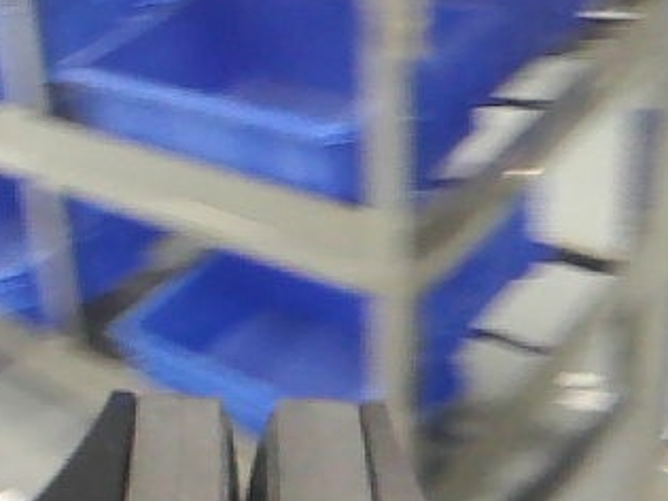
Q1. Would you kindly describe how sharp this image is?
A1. The image is quite blurry, with soft edges throughout.

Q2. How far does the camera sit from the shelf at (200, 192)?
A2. The camera's distance to the shelf at (200, 192) comes out to 1.27 m.

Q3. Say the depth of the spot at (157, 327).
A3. The camera's distance to the spot at (157, 327) comes out to 1.52 m.

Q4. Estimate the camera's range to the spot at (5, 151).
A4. From where the picture was taken, the spot at (5, 151) is about 1.58 m away.

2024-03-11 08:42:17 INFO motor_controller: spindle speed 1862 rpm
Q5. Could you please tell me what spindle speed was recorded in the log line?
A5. The recorded spindle speed was 1862 rpm.

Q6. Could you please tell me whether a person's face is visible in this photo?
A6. No, there isn't.

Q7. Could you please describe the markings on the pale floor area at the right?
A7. Dark, uneven lines run across the pale surface.

